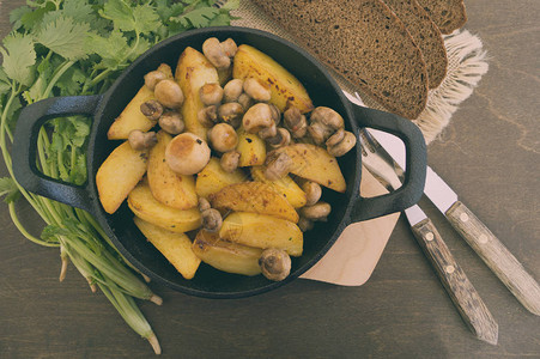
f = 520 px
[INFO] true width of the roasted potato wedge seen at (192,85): 2.8cm
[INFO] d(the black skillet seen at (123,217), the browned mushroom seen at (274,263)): 12.6cm
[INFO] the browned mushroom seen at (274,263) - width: 2.4cm
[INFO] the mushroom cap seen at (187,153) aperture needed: 3.0cm
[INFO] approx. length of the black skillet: 30.4cm
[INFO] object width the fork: 1.9cm
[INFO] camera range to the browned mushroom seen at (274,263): 35.8cm
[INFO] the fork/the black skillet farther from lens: The fork
